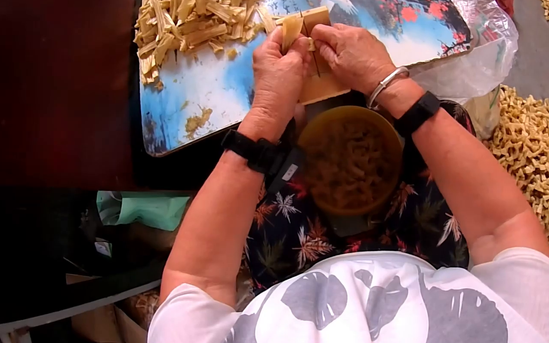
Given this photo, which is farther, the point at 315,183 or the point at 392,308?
the point at 315,183

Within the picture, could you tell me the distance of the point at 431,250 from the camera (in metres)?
0.370

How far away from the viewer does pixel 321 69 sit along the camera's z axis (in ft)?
1.137

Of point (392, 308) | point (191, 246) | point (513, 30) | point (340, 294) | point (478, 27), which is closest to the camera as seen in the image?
point (392, 308)

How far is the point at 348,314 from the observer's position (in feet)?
0.700

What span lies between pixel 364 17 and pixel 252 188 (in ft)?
1.018

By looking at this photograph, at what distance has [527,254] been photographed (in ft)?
0.478

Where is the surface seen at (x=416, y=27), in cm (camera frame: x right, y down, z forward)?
(21.7, -23.0, 32.9)

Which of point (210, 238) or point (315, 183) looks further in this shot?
point (315, 183)

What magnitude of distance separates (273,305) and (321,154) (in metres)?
0.461

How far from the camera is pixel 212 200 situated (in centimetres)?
27.9

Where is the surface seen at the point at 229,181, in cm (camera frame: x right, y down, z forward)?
(-4.8, 1.1, 28.5)

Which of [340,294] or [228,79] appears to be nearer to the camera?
[340,294]

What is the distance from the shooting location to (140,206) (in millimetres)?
627

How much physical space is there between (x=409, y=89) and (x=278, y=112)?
15.0 cm

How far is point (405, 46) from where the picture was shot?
329mm

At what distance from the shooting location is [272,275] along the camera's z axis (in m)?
0.417

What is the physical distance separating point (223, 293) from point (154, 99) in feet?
1.150

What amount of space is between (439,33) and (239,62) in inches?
12.93

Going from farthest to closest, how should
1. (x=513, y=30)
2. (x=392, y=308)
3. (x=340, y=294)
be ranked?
1. (x=513, y=30)
2. (x=340, y=294)
3. (x=392, y=308)

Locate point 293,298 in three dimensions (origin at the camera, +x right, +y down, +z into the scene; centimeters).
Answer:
(1.7, 13.3, 25.6)

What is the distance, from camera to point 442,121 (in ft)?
0.788

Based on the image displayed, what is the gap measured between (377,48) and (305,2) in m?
0.186
